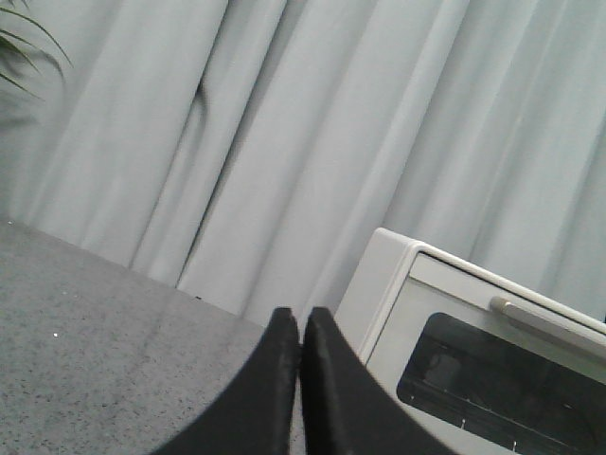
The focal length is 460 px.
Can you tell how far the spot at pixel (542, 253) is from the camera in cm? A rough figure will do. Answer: 69
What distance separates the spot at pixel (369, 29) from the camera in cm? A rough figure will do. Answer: 68
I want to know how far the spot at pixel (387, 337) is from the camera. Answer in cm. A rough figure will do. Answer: 41
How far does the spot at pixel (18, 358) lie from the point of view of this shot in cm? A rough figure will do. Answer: 35
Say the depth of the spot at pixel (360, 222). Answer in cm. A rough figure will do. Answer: 68
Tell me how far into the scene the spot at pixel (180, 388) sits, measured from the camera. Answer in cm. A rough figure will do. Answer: 41
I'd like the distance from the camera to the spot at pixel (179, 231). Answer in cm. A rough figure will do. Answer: 67
